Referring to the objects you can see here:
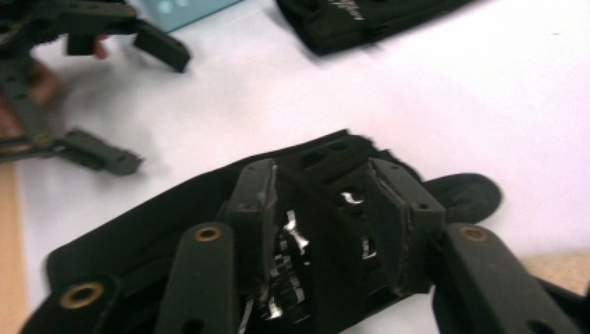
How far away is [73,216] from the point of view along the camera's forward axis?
18.3cm

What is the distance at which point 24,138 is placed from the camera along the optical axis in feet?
0.489

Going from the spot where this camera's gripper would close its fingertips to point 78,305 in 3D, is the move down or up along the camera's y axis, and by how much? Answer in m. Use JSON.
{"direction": "down", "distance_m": 0.017}

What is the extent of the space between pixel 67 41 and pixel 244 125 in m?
0.126

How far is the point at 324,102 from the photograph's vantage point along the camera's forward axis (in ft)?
0.675

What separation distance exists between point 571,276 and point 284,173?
0.441 feet

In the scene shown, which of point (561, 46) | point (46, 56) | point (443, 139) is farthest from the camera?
point (46, 56)

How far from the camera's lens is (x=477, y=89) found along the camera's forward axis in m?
0.196

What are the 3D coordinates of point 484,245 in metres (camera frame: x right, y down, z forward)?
(0.041, 0.017, 0.065)

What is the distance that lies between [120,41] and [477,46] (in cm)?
28.8

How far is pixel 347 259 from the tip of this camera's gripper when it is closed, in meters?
0.041

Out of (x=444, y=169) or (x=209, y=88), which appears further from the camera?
(x=209, y=88)

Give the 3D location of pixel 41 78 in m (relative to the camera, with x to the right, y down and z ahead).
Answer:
(-0.181, -0.064, 0.215)

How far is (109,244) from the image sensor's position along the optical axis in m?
0.160

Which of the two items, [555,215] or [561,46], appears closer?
[555,215]

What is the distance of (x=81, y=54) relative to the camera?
20.1 cm

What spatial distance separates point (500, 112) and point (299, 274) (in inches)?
6.22

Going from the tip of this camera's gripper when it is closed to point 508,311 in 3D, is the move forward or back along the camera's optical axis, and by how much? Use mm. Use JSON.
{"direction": "back", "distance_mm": 63}

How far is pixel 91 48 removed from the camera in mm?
201

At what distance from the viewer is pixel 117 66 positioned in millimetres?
246

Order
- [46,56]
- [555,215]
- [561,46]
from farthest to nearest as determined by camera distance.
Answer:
[46,56] > [561,46] > [555,215]

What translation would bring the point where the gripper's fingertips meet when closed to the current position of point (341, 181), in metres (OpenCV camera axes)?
(0.017, -0.001, 0.054)

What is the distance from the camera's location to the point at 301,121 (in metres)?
0.200

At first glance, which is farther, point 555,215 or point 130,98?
point 130,98

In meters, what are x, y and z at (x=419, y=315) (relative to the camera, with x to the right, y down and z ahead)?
(0.057, 0.067, 0.135)

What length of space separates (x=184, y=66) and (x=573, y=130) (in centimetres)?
25.6

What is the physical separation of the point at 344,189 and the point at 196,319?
12.4cm
